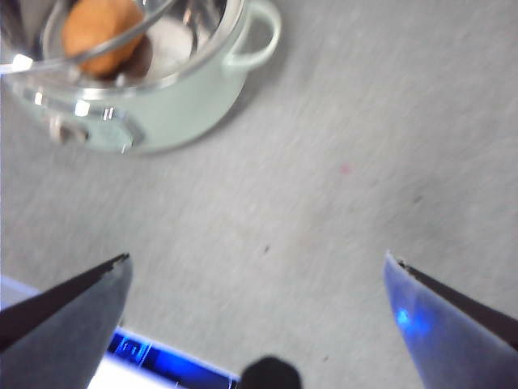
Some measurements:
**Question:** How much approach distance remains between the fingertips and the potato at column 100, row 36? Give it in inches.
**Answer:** Roughly 9.7 in ahead of the tips.

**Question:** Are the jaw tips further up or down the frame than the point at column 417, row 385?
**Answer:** In the frame, the jaw tips appear further up.

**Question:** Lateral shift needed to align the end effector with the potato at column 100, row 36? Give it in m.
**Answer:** For the potato at column 100, row 36: 0.148 m left.

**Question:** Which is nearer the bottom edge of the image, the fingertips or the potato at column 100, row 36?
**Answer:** The fingertips are closer to the bottom edge than the potato at column 100, row 36.

